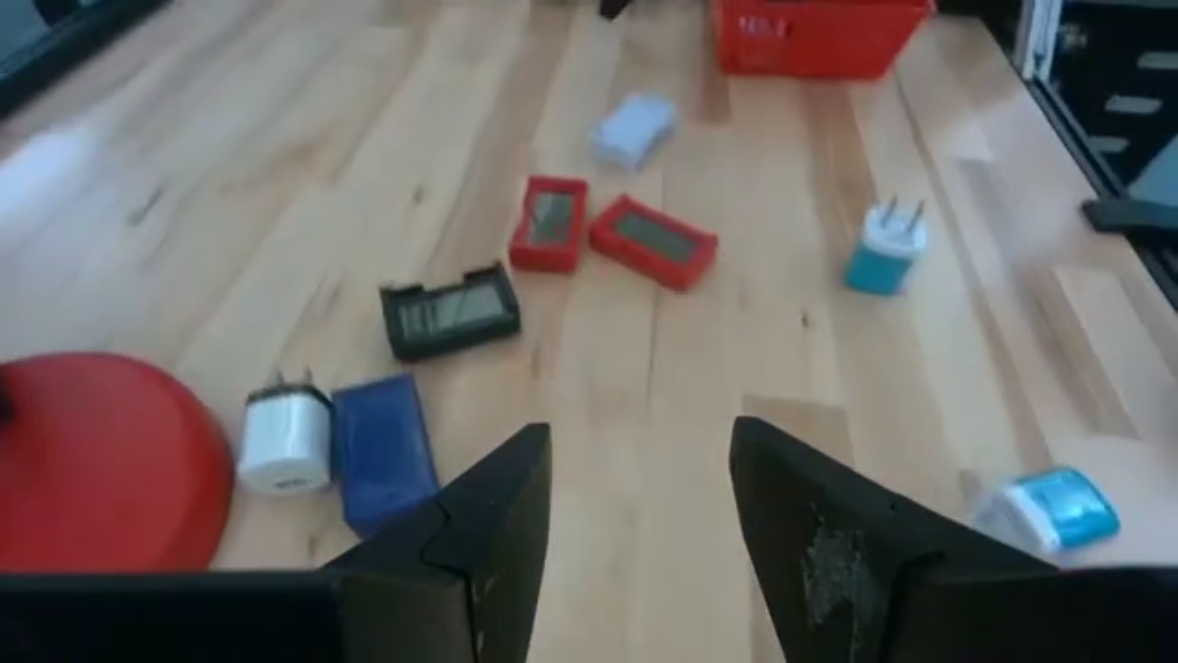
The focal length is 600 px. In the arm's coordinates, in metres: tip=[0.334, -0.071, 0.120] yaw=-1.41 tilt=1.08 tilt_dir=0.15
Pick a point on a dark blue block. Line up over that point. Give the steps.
Dark blue block: pixel (383, 448)
Spot straight below the gripper: (613, 641)
Gap right in the image ≈ -0.090 m
Gap up in the image ≈ 0.064 m
Image right, in the arm's axes = (cos(yaw), sin(yaw)) = (cos(-1.41), sin(-1.41)) = (0.160, -0.987)
Image up, in the arm's axes = (-sin(yaw), cos(yaw)) = (0.987, 0.160)
Move = gap right · image right + gap up · image up = -0.090 · (0.160, -0.987) + 0.064 · (0.987, 0.160) = (0.049, 0.099) m
Goal = tip + move = (0.334, -0.071) + (0.049, 0.099) = (0.383, 0.028) m
Length of the move = √(0.049² + 0.099²) = 0.110 m
Lined up before moving (within 0.02 m)? 0.110 ≥ 0.02, so no
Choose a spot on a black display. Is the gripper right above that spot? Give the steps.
Black display: pixel (451, 314)
Spot straight below the gripper: (613, 641)
Gap right in the image ≈ -0.075 m
Gap up in the image ≈ 0.139 m
Image right, in the arm's axes = (cos(yaw), sin(yaw)) = (cos(-1.41), sin(-1.41)) = (0.160, -0.987)
Image up, in the arm's axes = (-sin(yaw), cos(yaw)) = (0.987, 0.160)
Move = gap right · image right + gap up · image up = -0.075 · (0.160, -0.987) + 0.139 · (0.987, 0.160) = (0.125, 0.096) m
Goal = tip + move = (0.334, -0.071) + (0.125, 0.096) = (0.459, 0.025) m
Length of the move = √(0.125² + 0.096²) = 0.158 m
Lined up (within 0.02 m)? 0.158 ≥ 0.02, so no
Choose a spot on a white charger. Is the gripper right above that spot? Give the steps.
White charger: pixel (286, 439)
Spot straight below the gripper: (613, 641)
Gap right in the image ≈ -0.122 m
Gap up in the image ≈ 0.059 m
Image right, in the arm's axes = (cos(yaw), sin(yaw)) = (cos(-1.41), sin(-1.41)) = (0.160, -0.987)
Image up, in the arm's axes = (-sin(yaw), cos(yaw)) = (0.987, 0.160)
Move = gap right · image right + gap up · image up = -0.122 · (0.160, -0.987) + 0.059 · (0.987, 0.160) = (0.039, 0.130) m
Goal = tip + move = (0.334, -0.071) + (0.039, 0.130) = (0.373, 0.059) m
Length of the move = √(0.039² + 0.130²) = 0.136 m
Lined up (within 0.02 m)? 0.136 ≥ 0.02, so no
